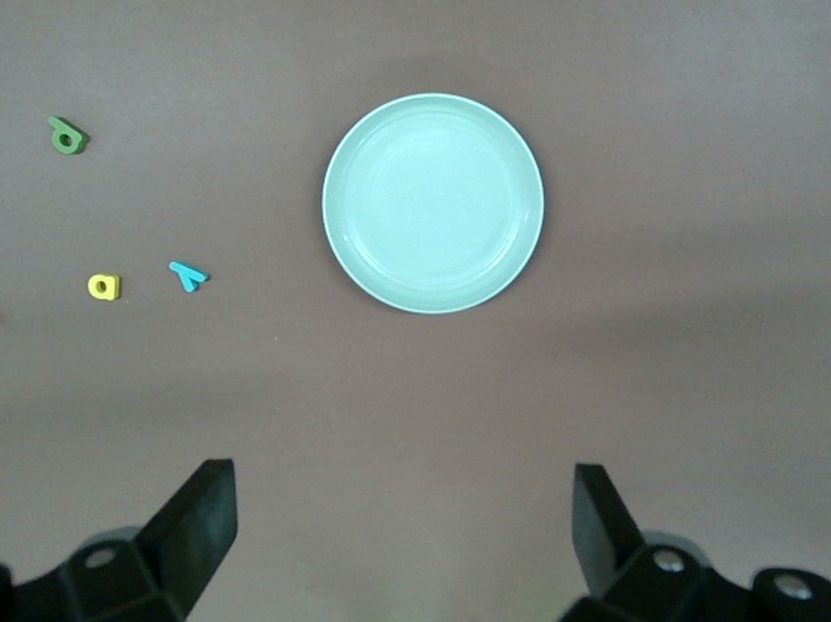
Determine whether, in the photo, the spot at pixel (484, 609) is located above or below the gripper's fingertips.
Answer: below
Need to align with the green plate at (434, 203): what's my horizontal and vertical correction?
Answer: 0.1 in right and 3.0 in up
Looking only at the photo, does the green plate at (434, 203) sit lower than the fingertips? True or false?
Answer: false
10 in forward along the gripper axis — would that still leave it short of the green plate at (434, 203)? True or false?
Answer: true
